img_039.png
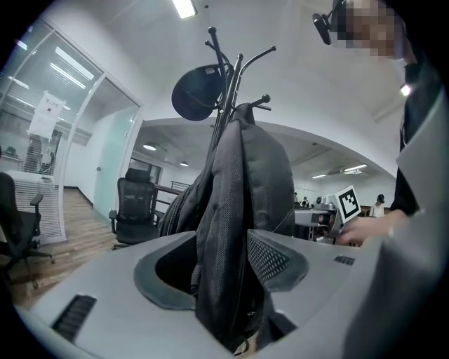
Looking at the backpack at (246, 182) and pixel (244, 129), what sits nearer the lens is the backpack at (246, 182).
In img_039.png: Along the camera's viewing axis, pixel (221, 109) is 27.6cm out.
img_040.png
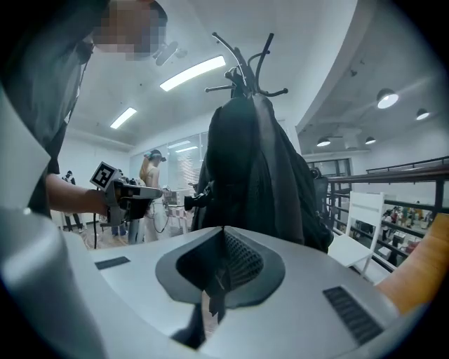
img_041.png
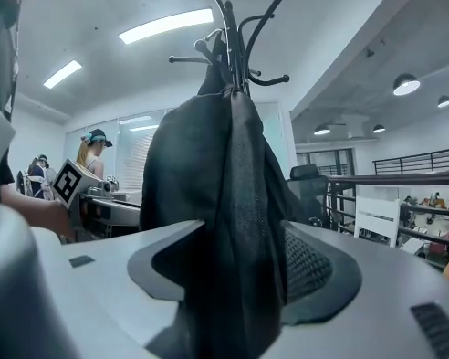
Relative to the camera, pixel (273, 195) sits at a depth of 12.3cm.
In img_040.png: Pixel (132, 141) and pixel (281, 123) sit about 541.8cm from each other.
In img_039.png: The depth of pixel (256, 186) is 13.2cm.
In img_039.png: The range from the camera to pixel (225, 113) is 27.2cm.
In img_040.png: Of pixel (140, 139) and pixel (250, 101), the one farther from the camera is pixel (140, 139).
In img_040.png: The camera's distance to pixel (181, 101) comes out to 233.5cm.
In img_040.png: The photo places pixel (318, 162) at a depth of 407.8cm.
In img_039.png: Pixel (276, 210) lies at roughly 13.2cm from the camera.
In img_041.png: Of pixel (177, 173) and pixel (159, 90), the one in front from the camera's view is pixel (177, 173).
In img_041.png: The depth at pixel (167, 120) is 15.0cm.
